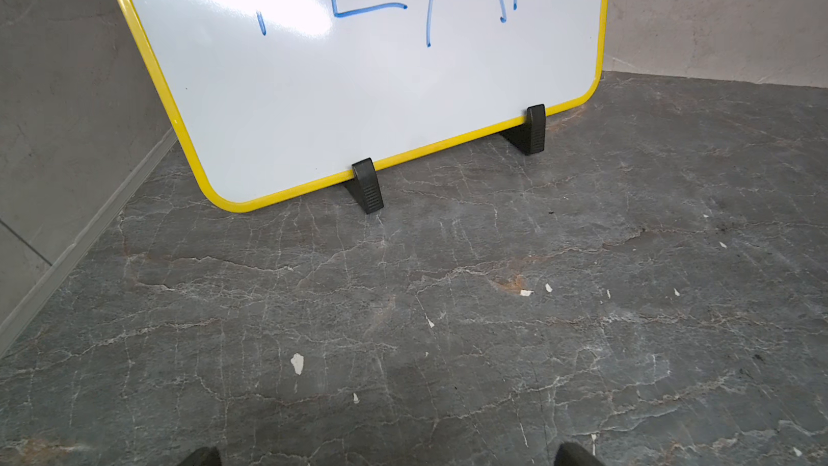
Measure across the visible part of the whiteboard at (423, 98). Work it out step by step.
True size ≈ 28.9 cm
Opposite edges: (160, 98), (589, 98)
Size in the image = 589 − 160 = 429 px
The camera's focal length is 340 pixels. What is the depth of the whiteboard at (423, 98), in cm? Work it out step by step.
Distance from the camera = focal length × true size ÷ size in the image = 340 × 28.9 ÷ 429 = 22.9 cm
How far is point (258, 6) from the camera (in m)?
0.17
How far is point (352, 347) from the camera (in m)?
0.17
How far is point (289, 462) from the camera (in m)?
0.14
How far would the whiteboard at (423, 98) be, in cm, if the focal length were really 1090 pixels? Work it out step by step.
Distance from the camera = focal length × true size ÷ size in the image = 1090 × 28.9 ÷ 429 = 73.4 cm
